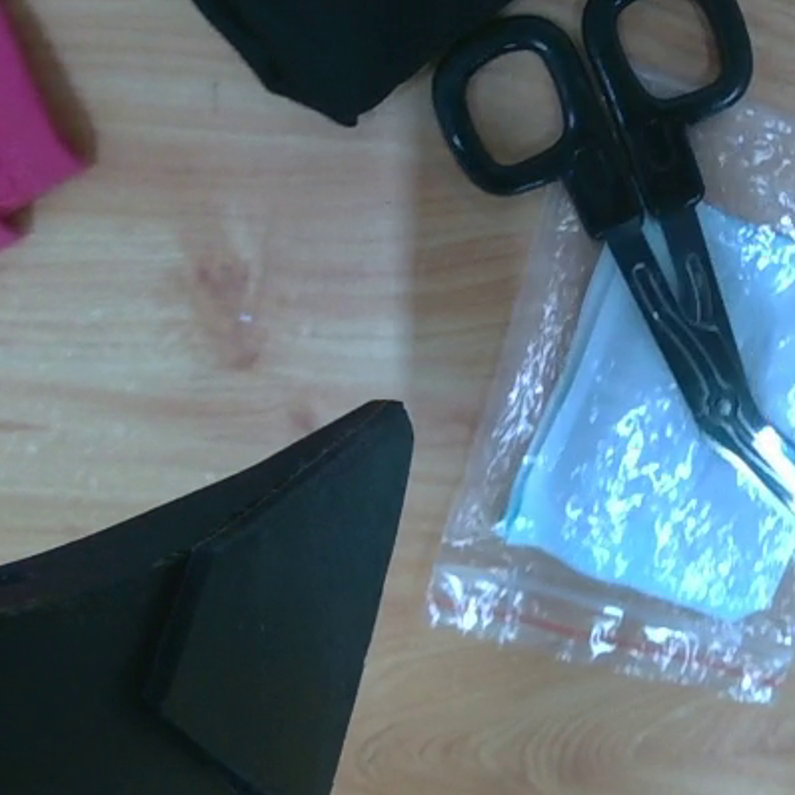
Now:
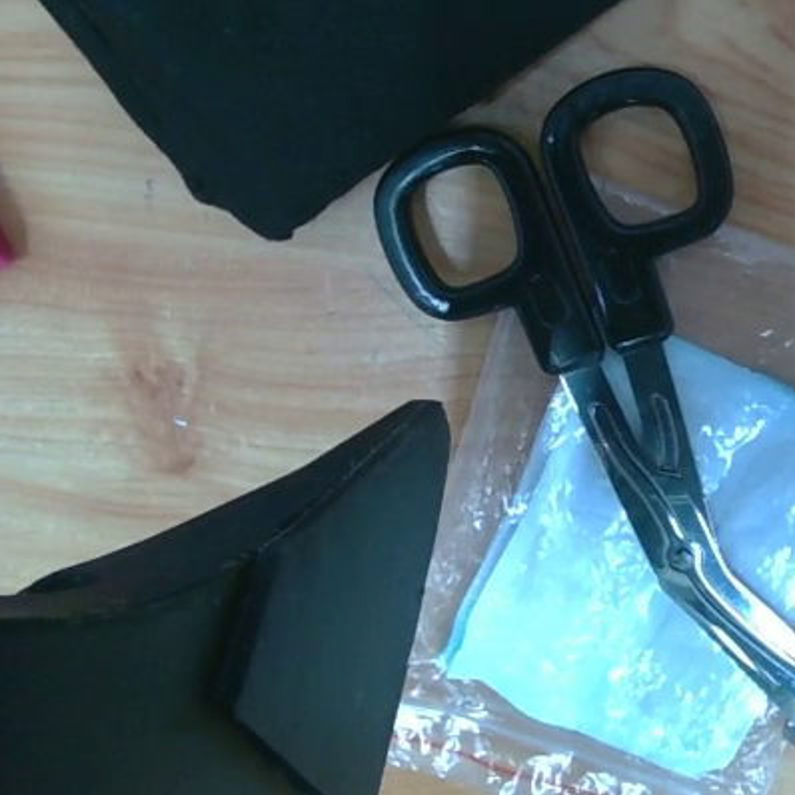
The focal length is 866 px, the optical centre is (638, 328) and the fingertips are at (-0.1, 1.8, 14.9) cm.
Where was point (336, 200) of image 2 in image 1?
[398, 87]
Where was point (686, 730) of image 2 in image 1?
[728, 574]
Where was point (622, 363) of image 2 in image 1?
[659, 226]
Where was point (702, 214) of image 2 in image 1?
[725, 87]
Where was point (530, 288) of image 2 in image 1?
[575, 161]
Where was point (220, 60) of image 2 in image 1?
out of view
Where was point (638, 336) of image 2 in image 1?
[673, 201]
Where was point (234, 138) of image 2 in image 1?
[312, 20]
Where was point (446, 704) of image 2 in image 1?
[505, 573]
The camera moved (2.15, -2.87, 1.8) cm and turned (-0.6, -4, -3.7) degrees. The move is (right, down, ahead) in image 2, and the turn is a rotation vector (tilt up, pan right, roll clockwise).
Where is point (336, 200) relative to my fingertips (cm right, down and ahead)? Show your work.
Same point in image 1: (398, 87)
Lens distortion: small
With the camera's turn undone = (398, 87) rotated by (0.6, 4, 3.7) degrees = (477, 68)
Shift in x = 477 - 336 = 141 px
Pixels from centre = 477 - 638 = -161 px
Depth = (focal length * move right - pixels from centre * move ahead) / shift = (866 * 2.15 - (-161) * 1.8) / 141 = (1861.9 - (-289.8)) / 141 = 2151.7 / 141 = 15.3 cm
Right of the camera = (x - centre x) * depth / focal length = (336 - 638) * 15.3 / 866 = -5.3 cm
Down from the camera = (y - centre y) * depth / focal length = (200 - 328) * 15.3 / 866 = -2.3 cm
Offset = (right, down, depth) - fingertips = (-5.3, -2.3, 15.3) - (-0.1, 1.8, 14.9) = (-5.2, -4.1, 0.4) cm
Is that point where the fingertips would close? no
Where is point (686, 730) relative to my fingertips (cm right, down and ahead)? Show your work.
Same point in image 1: (728, 574)
Lens distortion: small
With the camera's turn undone = (728, 574) rotated by (0.6, 4, 3.7) degrees = (773, 574)
Shift in y = 574 - 730 = -156 px
Pixels from centre = 574 - 328 = 246 px
Depth = (focal length * move down - pixels from centre * move ahead) / shift = (866 * (-2.87) - 246 * 1.8) / (-156) = (-2485.42 - 442.8) / (-156) = -2928.22 / (-156) = 18.8 cm
Right of the camera = (x - centre x) * depth / focal length = (686 - 638) * 18.8 / 866 = 1.0 cm
Down from the camera = (y - centre y) * depth / focal length = (730 - 328) * 18.8 / 866 = 8.7 cm
Offset = (right, down, depth) - fingertips = (1.0, 8.7, 18.8) - (-0.1, 1.8, 14.9) = (1.1, 6.9, 3.9) cm
Is that point where the fingertips would close? no
